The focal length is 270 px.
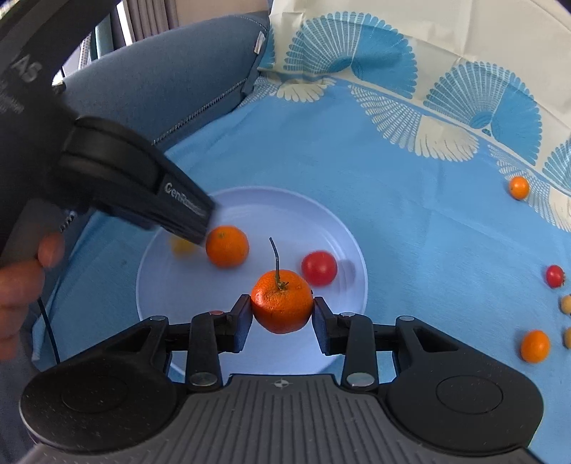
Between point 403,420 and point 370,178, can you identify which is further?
point 370,178

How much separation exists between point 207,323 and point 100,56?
2.817 ft

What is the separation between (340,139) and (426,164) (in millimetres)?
132

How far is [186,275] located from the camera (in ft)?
0.76

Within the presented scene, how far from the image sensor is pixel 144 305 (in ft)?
0.65

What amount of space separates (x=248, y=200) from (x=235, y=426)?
0.24 m

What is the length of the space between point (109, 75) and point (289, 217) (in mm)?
297

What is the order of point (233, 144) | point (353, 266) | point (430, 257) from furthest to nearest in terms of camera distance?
point (233, 144)
point (430, 257)
point (353, 266)

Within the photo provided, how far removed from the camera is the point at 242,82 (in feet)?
1.48

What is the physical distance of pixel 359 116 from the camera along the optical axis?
38.7 centimetres

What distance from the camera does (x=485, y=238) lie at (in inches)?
10.39

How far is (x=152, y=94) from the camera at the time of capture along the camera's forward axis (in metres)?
0.28

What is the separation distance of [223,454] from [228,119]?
1.352 ft

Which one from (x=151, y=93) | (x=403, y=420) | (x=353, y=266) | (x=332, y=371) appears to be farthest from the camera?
(x=151, y=93)

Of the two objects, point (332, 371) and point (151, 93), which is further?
point (151, 93)

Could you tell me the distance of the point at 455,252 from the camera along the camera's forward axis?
25.4 centimetres

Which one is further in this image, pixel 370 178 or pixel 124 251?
pixel 370 178

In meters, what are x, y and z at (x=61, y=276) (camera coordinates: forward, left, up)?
(0.231, 0.258, -0.043)

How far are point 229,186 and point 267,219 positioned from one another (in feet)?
0.26

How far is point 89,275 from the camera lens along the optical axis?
234mm

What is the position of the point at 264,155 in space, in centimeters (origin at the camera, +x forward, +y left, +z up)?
(34.3, 2.5, 11.1)

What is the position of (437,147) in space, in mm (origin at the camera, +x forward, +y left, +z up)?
(361, -249, 147)

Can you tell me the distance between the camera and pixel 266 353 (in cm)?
19.2
